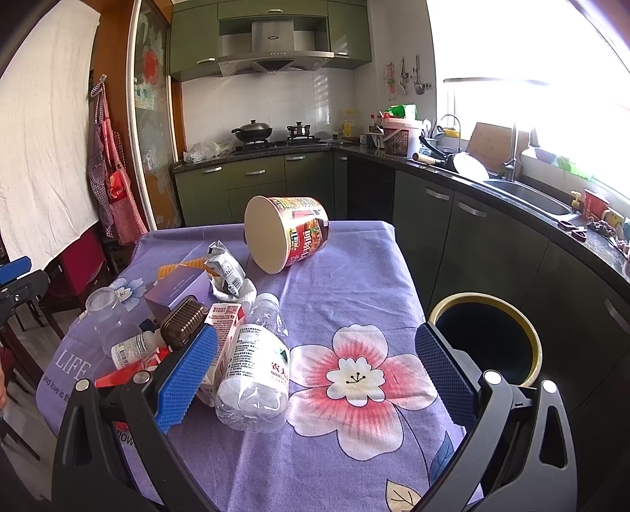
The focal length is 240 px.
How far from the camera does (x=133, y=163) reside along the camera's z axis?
93.1 centimetres

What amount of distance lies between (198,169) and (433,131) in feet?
5.584

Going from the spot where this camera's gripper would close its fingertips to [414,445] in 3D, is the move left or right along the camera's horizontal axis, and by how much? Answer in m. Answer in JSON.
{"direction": "right", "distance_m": 0.092}

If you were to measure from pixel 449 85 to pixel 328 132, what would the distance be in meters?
1.272

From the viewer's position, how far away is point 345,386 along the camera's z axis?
0.227 m

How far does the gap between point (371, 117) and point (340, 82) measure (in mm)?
563

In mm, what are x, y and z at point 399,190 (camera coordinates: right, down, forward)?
(431, -341, 1123)

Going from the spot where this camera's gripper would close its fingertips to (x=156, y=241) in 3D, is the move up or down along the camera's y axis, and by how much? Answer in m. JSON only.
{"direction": "up", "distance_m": 0.085}

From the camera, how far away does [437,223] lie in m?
0.905

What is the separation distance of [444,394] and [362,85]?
257.8 cm

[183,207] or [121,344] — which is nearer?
[121,344]

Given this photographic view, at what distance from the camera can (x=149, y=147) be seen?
3.747 feet

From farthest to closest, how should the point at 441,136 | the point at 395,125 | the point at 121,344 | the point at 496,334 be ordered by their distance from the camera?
the point at 441,136
the point at 395,125
the point at 496,334
the point at 121,344

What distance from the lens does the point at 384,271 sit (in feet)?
1.311

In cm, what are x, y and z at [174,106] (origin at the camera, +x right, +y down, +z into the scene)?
(-120.2, -133.9, 156.1)

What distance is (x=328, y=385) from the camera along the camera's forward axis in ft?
0.751

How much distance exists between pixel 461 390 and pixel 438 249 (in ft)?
3.284

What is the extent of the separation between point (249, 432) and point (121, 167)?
4.375 ft

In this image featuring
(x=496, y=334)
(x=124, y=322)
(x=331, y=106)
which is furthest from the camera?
(x=331, y=106)

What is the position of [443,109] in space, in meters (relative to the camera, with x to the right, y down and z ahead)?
(0.912, -1.044, 1.279)

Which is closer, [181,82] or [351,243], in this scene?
[351,243]

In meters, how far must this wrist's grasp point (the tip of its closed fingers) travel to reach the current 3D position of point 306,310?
0.205

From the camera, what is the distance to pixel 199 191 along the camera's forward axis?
5.564 feet

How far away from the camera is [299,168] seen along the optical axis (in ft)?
5.990

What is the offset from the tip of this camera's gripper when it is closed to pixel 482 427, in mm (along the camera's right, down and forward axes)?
(46, 9, -87)

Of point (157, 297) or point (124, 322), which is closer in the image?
point (157, 297)

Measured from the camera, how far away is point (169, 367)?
2.84 inches
